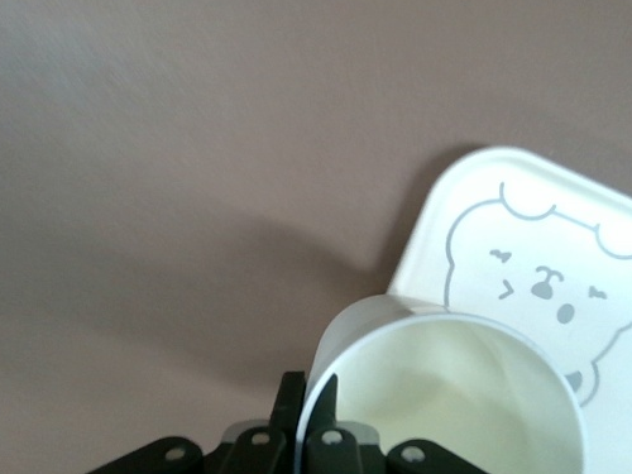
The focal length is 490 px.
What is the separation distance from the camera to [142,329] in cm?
21.9

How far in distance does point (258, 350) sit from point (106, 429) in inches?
3.05

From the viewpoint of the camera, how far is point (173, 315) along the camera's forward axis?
21.9 cm

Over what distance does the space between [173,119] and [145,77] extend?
0.020 meters

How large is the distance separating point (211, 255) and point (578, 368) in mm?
178

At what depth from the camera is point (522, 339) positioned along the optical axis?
14.5 centimetres

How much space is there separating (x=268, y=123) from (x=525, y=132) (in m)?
0.113

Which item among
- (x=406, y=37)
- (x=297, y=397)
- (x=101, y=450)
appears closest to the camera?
(x=297, y=397)

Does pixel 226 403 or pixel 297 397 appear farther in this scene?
pixel 226 403

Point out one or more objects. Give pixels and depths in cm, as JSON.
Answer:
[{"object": "cup", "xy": [461, 406], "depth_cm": 18.3}]

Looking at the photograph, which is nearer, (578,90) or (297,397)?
(297,397)

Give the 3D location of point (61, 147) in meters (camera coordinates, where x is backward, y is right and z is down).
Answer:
(-0.208, -0.106, -0.037)

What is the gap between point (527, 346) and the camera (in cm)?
14.5

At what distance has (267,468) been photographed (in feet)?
0.356

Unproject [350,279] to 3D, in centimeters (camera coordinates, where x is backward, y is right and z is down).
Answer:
(-21.9, 1.6, 1.9)

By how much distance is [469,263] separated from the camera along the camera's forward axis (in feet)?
0.708

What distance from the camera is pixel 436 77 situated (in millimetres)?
208

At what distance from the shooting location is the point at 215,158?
0.690 feet
